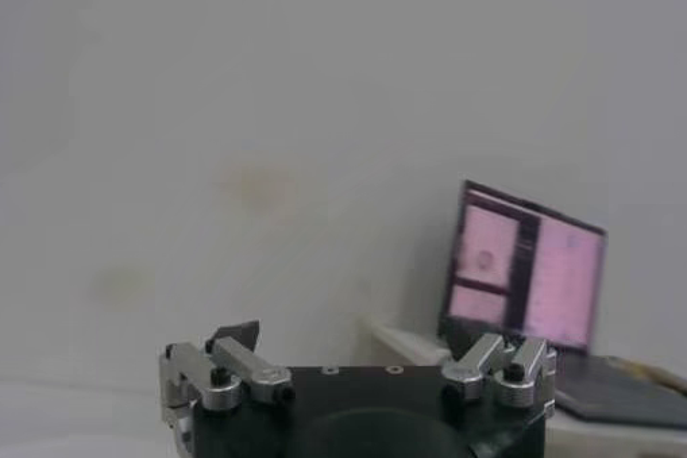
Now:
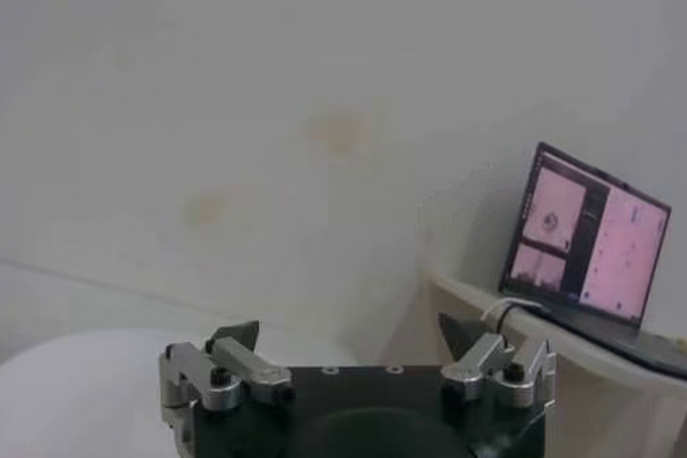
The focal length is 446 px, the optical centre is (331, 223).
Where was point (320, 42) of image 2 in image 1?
[228, 98]
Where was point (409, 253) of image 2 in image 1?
[344, 305]
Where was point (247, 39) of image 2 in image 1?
[148, 102]
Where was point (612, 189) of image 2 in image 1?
[544, 219]
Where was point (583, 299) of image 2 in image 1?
[527, 333]
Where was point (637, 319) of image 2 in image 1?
[584, 346]
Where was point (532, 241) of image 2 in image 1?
[467, 281]
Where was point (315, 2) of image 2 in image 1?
[218, 58]
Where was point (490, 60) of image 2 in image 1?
[408, 101]
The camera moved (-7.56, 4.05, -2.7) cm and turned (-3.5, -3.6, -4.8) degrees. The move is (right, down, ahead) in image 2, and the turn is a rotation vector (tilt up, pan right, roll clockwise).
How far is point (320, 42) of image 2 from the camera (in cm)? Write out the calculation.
Same point in image 1: (228, 98)
Lens distortion: small
Without the rotation = (228, 98) rotated by (3.5, 3.6, 4.8) degrees = (267, 63)
Shift in x = 267 − 320 = -53 px
Pixels from centre = 267 − 331 = -64 px
Depth = (focal length × move right − pixels from centre × move ahead) / shift = (446 × (-7.56) − (-64) × (-2.7)) / (-53) = (-3371.76 − 172.8) / (-53) = -3544.56 / (-53) = 66.9 cm
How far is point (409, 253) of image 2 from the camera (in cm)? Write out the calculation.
Same point in image 1: (344, 305)
Lens distortion: small
Without the rotation = (344, 305) rotated by (3.5, 3.6, 4.8) degrees = (366, 279)
Shift in x = 366 − 409 = -43 px
Pixels from centre = 366 − 331 = 35 px
Depth = (focal length × move right − pixels from centre × move ahead) / shift = (446 × (-7.56) − 35 × (-2.7)) / (-43) = (-3371.76 − (-94.5)) / (-43) = -3277.26 / (-43) = 76.2 cm
